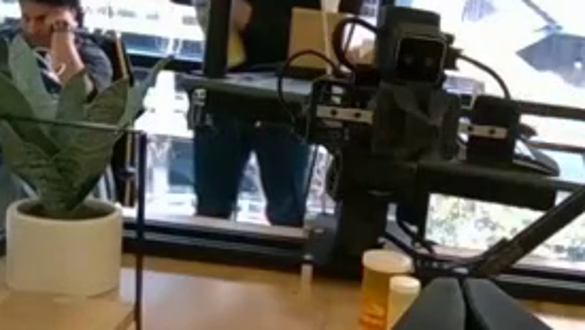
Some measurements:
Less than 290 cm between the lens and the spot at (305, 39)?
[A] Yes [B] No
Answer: A
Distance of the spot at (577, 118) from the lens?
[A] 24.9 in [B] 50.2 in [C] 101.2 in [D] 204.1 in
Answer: C
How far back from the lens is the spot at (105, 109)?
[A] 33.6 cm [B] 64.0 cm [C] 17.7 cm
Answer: B
